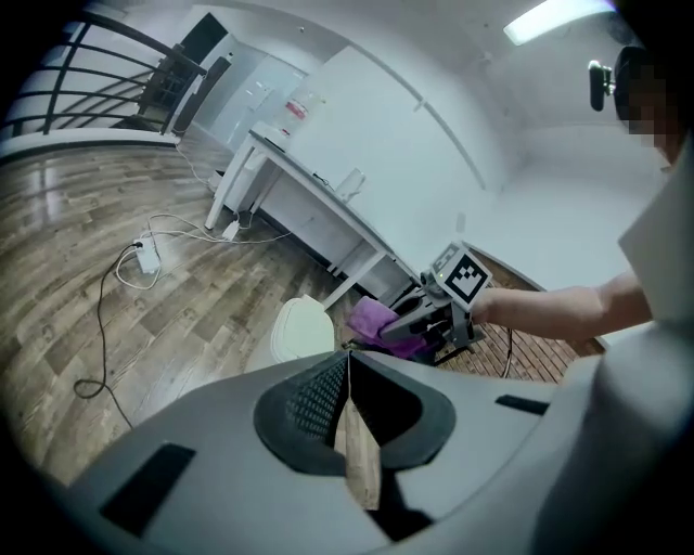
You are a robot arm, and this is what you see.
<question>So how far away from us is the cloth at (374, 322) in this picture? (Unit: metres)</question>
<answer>Maybe 0.27 meters.</answer>
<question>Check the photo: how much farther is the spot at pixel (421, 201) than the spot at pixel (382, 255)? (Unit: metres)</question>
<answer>The spot at pixel (421, 201) is 0.51 meters farther back.</answer>
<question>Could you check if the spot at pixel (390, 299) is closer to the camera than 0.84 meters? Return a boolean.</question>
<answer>False</answer>
